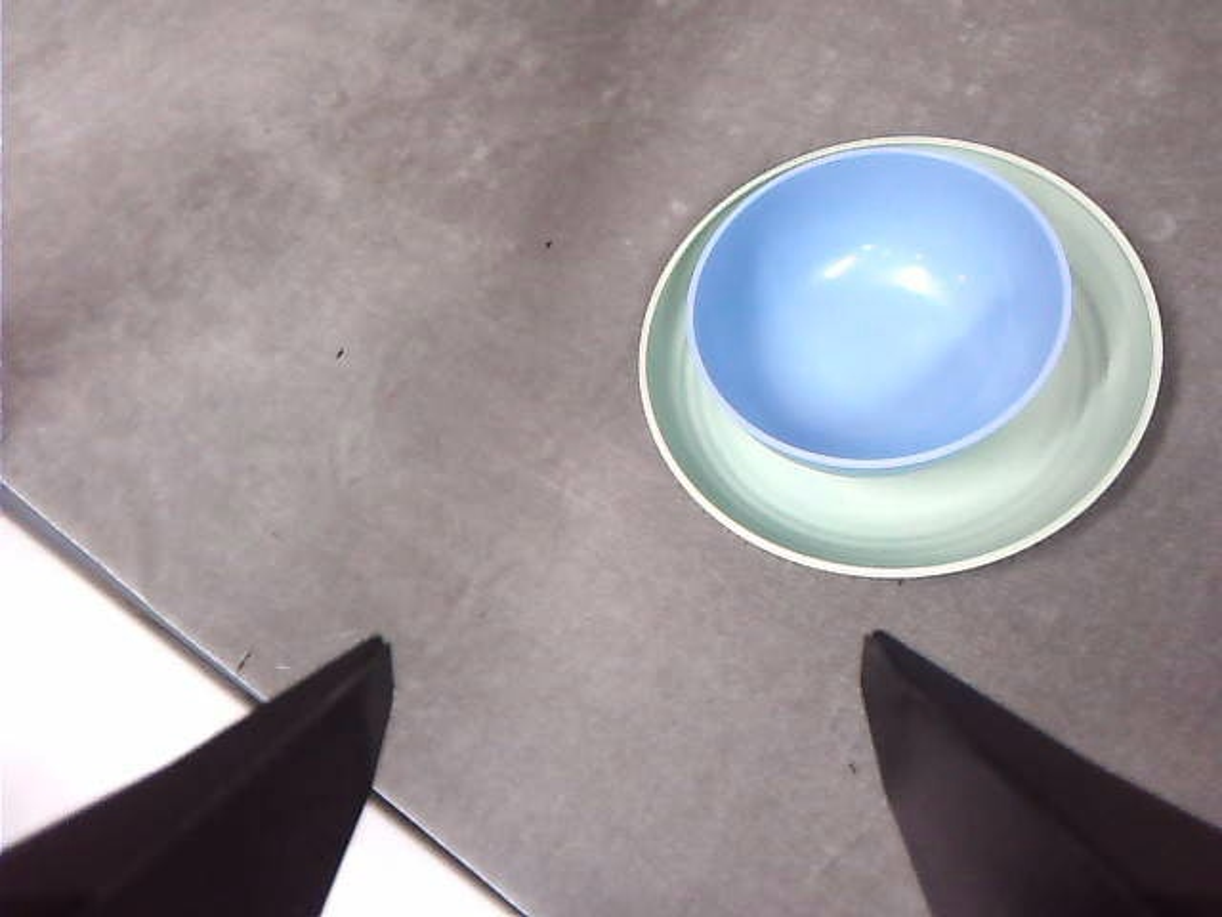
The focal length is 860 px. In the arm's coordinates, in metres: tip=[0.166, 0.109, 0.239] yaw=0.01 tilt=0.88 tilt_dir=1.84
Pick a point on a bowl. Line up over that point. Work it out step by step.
Bowl: pixel (879, 306)
Going straight down, the gripper lands at: (801, 805)
Gap right in the picture ≈ 0.052 m
Gap up in the picture ≈ 0.203 m
Picture right, in the arm's axes = (cos(yaw), sin(yaw)) = (cos(0.01), sin(0.01)) = (1.000, 0.010)
Picture up, in the arm's axes = (-sin(yaw), cos(yaw)) = (-0.010, 1.000)
Move = gap right × picture right + gap up × picture up = 0.052 × (1.000, 0.010) + 0.203 × (-0.010, 1.000) = (0.050, 0.204) m
Target = tip + move = (0.166, 0.109) + (0.050, 0.204) = (0.216, 0.313) m
Length of the move = √(0.050² + 0.204²) = 0.210 m
Lined up already (within 0.02 m)? 0.210 ≥ 0.02, so no
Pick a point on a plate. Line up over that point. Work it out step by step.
Plate: pixel (955, 516)
Going straight down, the gripper lands at: (801, 805)
Gap right in the picture ≈ 0.068 m
Gap up in the picture ≈ 0.102 m
Picture right, in the arm's axes = (cos(yaw), sin(yaw)) = (cos(0.01), sin(0.01)) = (1.000, 0.010)
Picture up, in the arm's axes = (-sin(yaw), cos(yaw)) = (-0.010, 1.000)
Move = gap right × picture right + gap up × picture up = 0.068 × (1.000, 0.010) + 0.102 × (-0.010, 1.000) = (0.067, 0.103) m
Target = tip + move = (0.166, 0.109) + (0.067, 0.103) = (0.233, 0.212) m
Length of the move = √(0.067² + 0.103²) = 0.123 m
Lined up already (within 0.02 m)? 0.123 ≥ 0.02, so no
